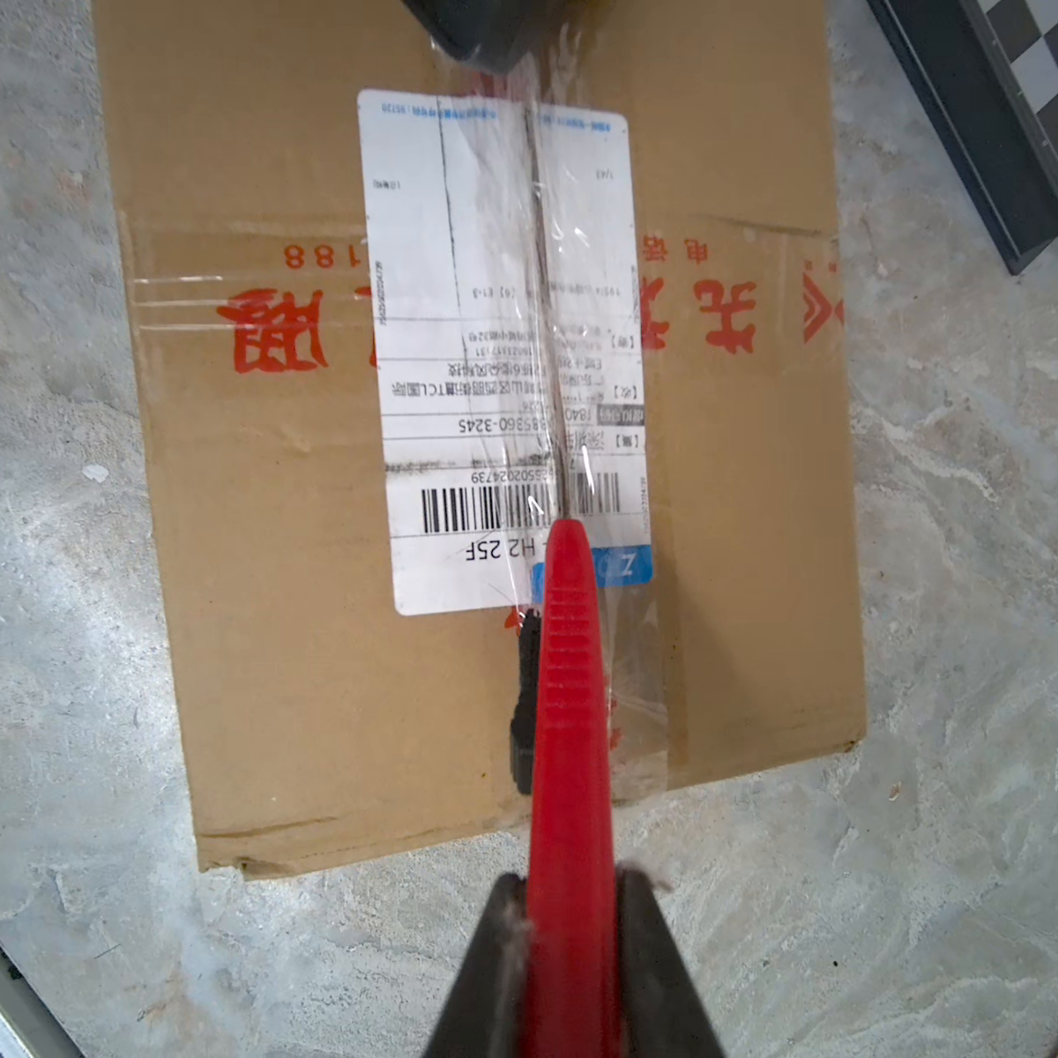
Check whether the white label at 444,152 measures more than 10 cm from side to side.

nope

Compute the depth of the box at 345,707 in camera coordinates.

I'd say 15.3 cm.

